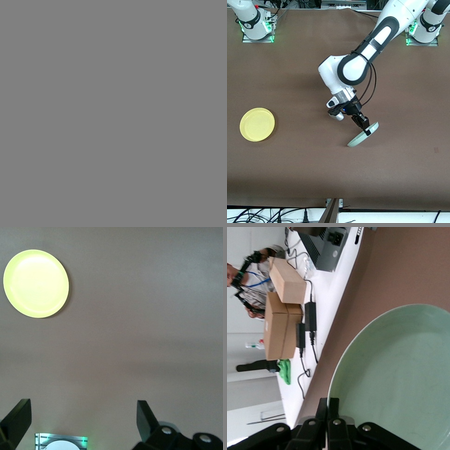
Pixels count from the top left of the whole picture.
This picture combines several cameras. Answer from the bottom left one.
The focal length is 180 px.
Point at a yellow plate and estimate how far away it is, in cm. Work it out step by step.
Pixel: (37, 283)
Opposite edges: (11, 259), (60, 308)
Apparent size = sqrt((60 - 11)^2 + (308 - 259)^2) = 69 px
Physical size ≈ 18.4 cm
Depth = focal length * physical size / apparent size = 180 * 18.4 / 69 = 48.0 cm
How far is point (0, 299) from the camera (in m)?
0.530
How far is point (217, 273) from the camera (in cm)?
50.2
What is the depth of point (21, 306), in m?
0.529
